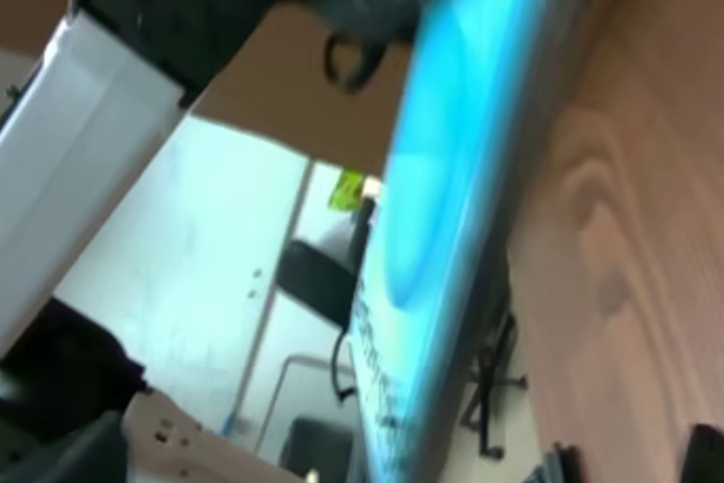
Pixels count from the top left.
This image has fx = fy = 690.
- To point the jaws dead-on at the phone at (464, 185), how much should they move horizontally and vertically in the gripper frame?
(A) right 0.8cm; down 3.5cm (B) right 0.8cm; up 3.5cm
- B
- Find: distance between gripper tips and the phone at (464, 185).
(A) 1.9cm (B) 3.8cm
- B
